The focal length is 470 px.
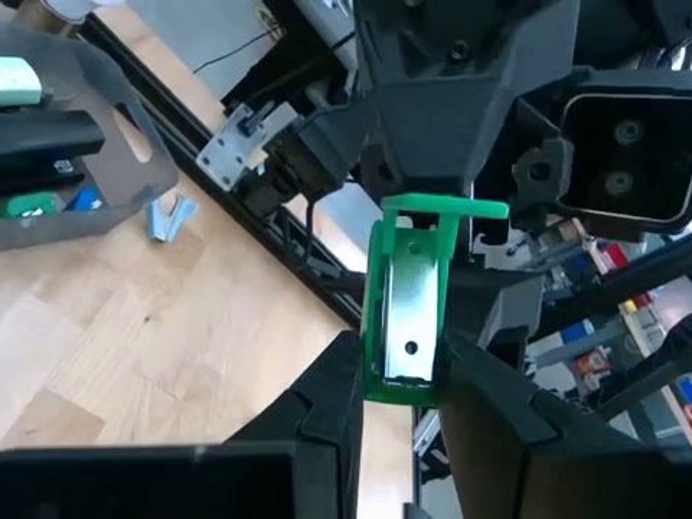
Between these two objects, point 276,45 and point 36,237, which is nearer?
point 36,237

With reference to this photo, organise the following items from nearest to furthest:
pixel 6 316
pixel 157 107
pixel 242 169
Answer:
pixel 6 316 < pixel 157 107 < pixel 242 169

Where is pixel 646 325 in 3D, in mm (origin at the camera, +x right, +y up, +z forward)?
(2262, -494, 3445)

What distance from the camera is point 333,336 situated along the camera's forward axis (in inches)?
23.61

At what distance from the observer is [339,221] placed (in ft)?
2.499

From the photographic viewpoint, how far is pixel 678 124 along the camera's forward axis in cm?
15.0

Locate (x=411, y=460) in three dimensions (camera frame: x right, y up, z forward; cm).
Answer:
(8.5, -26.1, 60.0)

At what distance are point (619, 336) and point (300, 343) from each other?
145.85 inches

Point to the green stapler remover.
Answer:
(408, 306)

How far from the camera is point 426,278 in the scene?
98 millimetres

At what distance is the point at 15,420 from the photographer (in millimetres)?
285

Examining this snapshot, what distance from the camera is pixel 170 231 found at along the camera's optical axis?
450 mm

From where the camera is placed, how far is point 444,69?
12.1 cm

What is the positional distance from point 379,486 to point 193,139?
0.451m

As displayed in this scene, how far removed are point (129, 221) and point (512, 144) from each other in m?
0.372

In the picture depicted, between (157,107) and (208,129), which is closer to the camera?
(157,107)

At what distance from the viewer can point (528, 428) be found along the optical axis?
6.2cm

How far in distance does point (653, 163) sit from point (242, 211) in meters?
0.454
